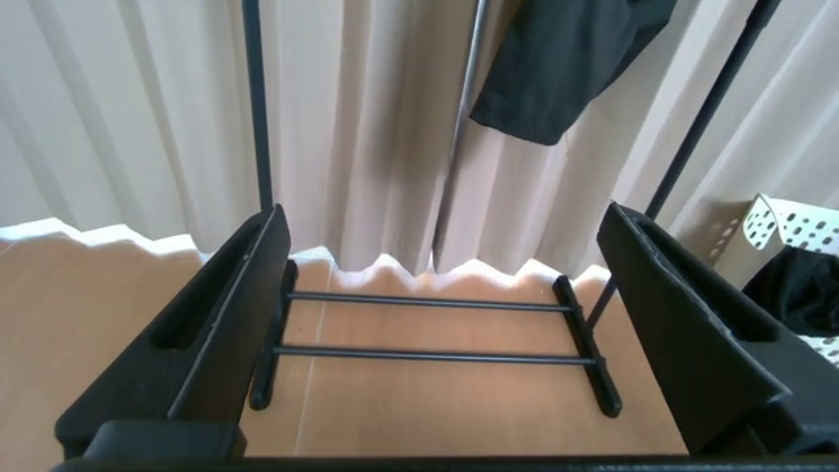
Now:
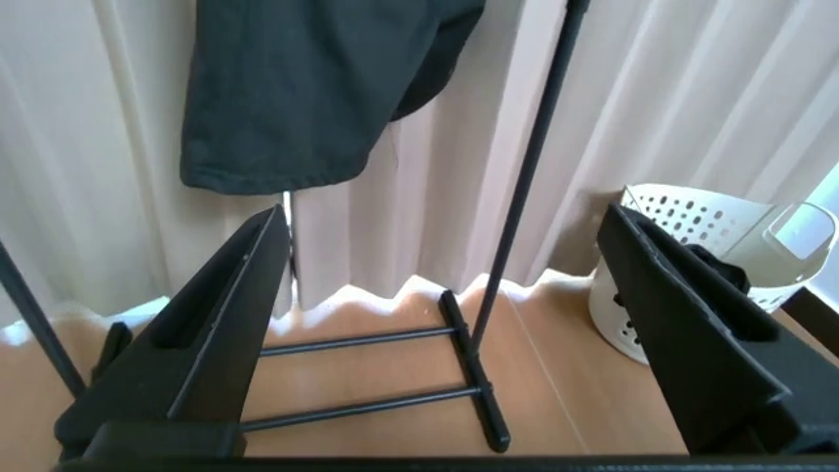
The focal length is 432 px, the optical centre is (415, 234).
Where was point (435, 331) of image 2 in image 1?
[551, 307]
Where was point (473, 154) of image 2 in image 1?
[615, 150]
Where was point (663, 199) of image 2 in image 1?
[791, 217]
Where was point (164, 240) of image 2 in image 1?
[348, 192]
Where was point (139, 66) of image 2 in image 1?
[372, 49]
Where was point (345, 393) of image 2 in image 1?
[472, 345]
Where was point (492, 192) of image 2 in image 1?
[622, 188]
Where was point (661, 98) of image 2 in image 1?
[805, 117]
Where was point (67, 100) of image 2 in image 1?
[310, 71]
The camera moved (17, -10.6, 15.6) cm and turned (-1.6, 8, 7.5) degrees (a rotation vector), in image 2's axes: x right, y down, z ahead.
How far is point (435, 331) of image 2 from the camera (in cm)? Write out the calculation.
Same point in image 1: (551, 307)
Lens distortion: small
Without the rotation = (551, 307) rotated by (1.6, -8, -7.5) degrees = (494, 279)
Disparity in x = 494 - 435 = 59 px
Pixels from centre = 494 - 415 = 79 px
Depth = (focal length * move right - pixels from centre * move ahead) / disparity = (432 * 17 - 79 * 15.6) / 59 = (7344 - 1232.4) / 59 = 6111.6 / 59 = 103.6 cm
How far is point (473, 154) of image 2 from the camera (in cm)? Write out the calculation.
Same point in image 1: (615, 150)
Lens distortion: small
Without the rotation = (615, 150) rotated by (1.6, -8, -7.5) degrees = (534, 121)
Disparity in x = 534 - 473 = 61 px
Pixels from centre = 534 - 415 = 119 px
Depth = (focal length * move right - pixels from centre * move ahead) / disparity = (432 * 17 - 119 * 15.6) / 61 = (7344 - 1856.4) / 61 = 5487.6 / 61 = 90.0 cm
